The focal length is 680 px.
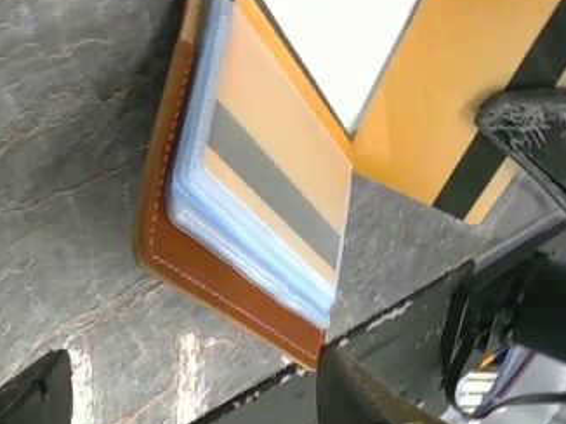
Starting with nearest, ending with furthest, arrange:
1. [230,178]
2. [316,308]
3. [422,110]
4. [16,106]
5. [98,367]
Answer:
[16,106] < [230,178] < [98,367] < [316,308] < [422,110]

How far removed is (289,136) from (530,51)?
0.079 m

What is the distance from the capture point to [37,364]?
13.0cm

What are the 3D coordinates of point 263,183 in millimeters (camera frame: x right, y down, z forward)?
(-6, -8, 188)

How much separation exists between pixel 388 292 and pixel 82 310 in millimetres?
192

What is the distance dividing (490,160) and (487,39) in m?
0.040

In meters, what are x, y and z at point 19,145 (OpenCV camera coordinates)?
(-0.061, -0.016, 0.153)

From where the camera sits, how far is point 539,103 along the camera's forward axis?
0.221 meters

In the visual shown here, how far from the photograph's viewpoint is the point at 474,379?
18.10 inches

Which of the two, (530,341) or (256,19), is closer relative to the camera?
(256,19)

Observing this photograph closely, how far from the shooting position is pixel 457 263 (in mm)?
404

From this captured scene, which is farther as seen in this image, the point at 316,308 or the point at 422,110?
the point at 422,110

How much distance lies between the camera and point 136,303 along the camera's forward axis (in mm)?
199

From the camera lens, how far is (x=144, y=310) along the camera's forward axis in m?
0.203

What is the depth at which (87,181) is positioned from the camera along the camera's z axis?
0.564ft

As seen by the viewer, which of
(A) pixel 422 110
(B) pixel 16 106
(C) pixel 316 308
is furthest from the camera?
(A) pixel 422 110

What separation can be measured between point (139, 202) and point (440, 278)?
0.269m

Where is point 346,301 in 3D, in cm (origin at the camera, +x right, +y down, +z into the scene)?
(2.8, 4.0, 30.7)

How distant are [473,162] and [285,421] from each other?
136 mm

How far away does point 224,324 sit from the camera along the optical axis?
0.239 m

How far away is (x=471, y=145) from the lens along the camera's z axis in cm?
23.9

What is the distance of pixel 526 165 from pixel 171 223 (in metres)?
0.128

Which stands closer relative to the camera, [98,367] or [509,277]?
[98,367]
